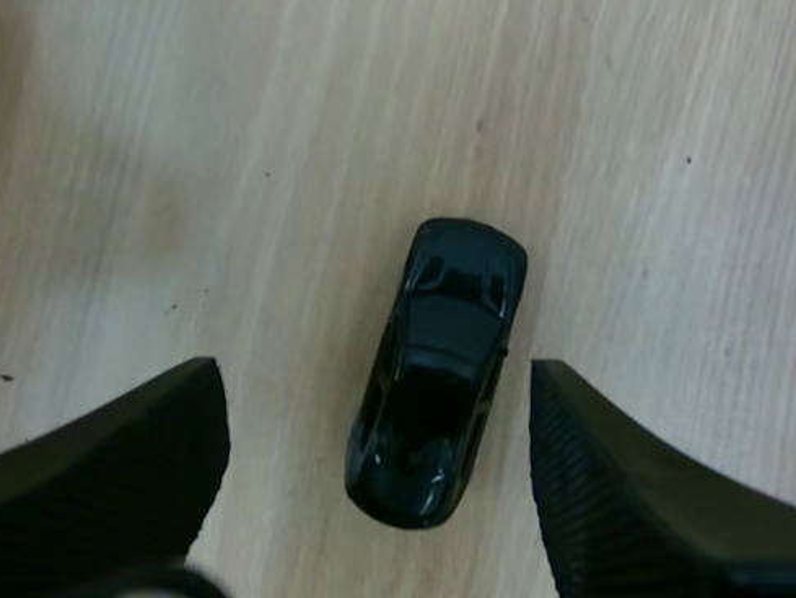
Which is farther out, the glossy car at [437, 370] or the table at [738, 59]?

The table

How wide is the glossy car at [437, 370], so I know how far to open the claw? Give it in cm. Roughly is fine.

Approx. 3 cm

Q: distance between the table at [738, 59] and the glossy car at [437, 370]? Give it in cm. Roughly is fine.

Approx. 11 cm

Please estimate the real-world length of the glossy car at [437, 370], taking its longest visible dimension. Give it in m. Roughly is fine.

Approx. 0.07 m

